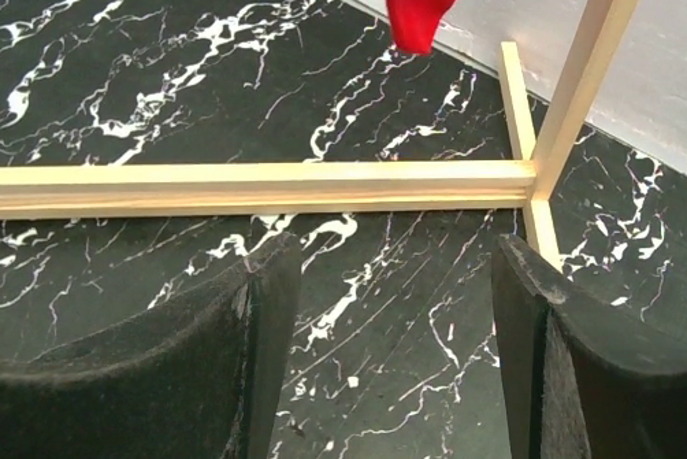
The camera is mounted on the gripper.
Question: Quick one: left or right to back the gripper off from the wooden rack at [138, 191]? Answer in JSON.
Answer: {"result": "right"}

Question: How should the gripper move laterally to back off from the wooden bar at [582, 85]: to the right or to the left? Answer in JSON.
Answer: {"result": "left"}

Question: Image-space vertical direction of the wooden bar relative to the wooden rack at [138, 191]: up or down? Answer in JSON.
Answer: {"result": "up"}

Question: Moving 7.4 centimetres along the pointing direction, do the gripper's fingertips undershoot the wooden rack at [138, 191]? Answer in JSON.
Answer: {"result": true}

